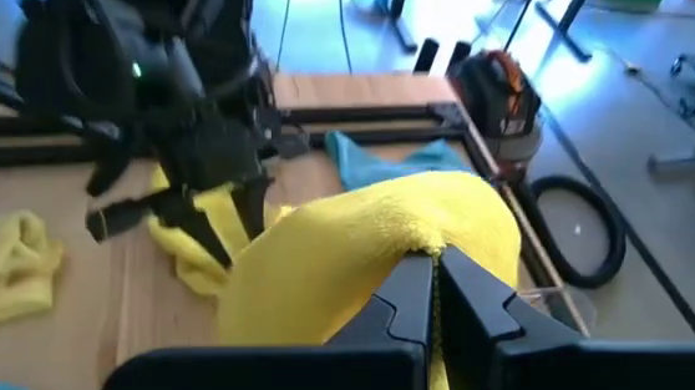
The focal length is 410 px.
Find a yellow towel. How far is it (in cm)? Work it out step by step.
Pixel: (26, 254)
Edge pixels: (28, 212), (28, 313)
Apparent size = 313 - 212 = 101 px
True size ≈ 10.6 cm
Distance from the camera = focal length * true size / apparent size = 410 * 10.6 / 101 = 43.0 cm
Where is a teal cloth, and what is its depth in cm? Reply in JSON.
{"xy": [364, 168], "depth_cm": 60.8}
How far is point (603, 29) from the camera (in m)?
3.401
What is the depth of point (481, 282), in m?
0.081
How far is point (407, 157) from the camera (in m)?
0.663
